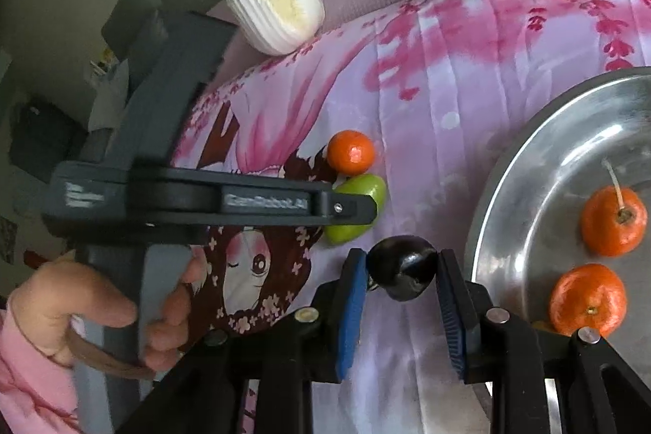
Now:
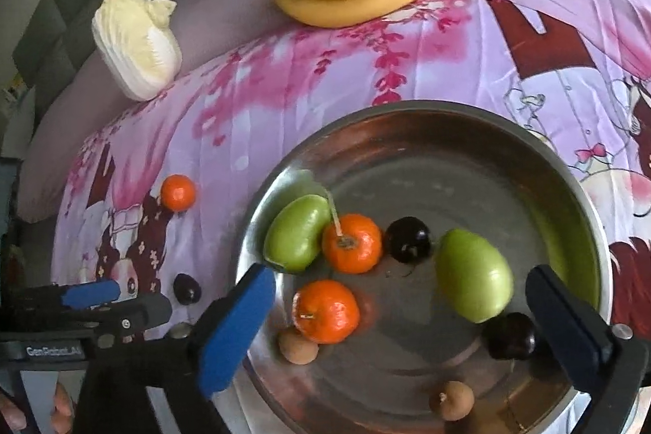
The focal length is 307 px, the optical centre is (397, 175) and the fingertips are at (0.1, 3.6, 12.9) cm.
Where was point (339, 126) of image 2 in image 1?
[601, 85]
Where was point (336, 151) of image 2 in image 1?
[589, 114]
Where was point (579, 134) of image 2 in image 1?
out of view
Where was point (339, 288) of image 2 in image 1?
[611, 272]
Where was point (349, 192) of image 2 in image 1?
[599, 162]
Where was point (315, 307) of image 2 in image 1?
[596, 296]
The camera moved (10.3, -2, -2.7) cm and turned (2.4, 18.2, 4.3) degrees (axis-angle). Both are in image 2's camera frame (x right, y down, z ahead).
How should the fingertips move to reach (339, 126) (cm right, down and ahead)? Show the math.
Same point in image 1: (601, 85)
Lens distortion: too large to triangulate
Estimated depth ≈ 20.3 cm
Right of the camera = (x − centre x) × depth ÷ focal length = (339 − 397) × 20.3 ÷ 307 = -3.8 cm
Down from the camera = (y − centre y) × depth ÷ focal length = (126 − 175) × 20.3 ÷ 307 = -3.2 cm
Offset = (right, down, depth) − fingertips = (-3.8, -3.2, 20.3) − (0.1, 3.6, 12.9) = (-3.9, -6.8, 7.4) cm
Between the fingers? no
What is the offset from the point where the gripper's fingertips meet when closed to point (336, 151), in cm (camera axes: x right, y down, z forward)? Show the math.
Same point in image 1: (589, 114)
Lens distortion: too large to triangulate
Estimated depth ≈ 21.0 cm
Right of the camera = (x − centre x) × depth ÷ focal length = (336 − 397) × 21.0 ÷ 307 = -4.2 cm
Down from the camera = (y − centre y) × depth ÷ focal length = (151 − 175) × 21.0 ÷ 307 = -1.6 cm
Offset = (right, down, depth) − fingertips = (-4.2, -1.6, 21.0) − (0.1, 3.6, 12.9) = (-4.3, -5.2, 8.1) cm
Between the fingers? no
